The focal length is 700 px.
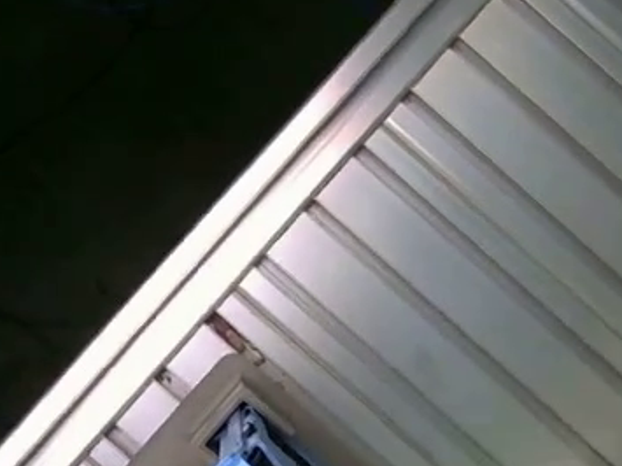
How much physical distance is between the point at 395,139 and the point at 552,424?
174 millimetres

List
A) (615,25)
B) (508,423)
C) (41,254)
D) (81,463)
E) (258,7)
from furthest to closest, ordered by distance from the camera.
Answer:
(258,7) > (41,254) > (615,25) > (508,423) > (81,463)

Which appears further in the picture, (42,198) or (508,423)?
(42,198)

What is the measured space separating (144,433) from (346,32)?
103.2 cm

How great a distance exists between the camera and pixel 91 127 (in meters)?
1.190

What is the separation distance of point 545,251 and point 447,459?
124mm

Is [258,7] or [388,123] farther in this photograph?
[258,7]

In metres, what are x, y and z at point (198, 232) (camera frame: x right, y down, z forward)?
(-0.060, 0.000, 0.366)

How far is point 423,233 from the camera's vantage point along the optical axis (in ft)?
1.247

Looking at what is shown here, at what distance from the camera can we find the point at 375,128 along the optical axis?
384 millimetres

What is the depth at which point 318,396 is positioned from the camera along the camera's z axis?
0.363 metres

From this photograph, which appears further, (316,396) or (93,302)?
(93,302)

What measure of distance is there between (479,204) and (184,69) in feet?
3.056

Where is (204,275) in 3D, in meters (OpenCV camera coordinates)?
(-0.057, 0.023, 0.364)

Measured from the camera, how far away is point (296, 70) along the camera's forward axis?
1.245 meters

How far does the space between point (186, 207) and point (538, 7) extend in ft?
2.829

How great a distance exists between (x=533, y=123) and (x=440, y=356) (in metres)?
0.136

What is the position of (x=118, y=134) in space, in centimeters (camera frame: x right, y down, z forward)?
(-33.5, -17.1, 119.4)

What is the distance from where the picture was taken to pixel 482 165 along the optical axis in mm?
389

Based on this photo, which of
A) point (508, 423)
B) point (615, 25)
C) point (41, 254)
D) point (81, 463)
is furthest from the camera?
point (41, 254)

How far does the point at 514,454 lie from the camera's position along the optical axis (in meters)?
0.372

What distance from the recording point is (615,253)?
39.1cm

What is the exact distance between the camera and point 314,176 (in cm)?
37.7
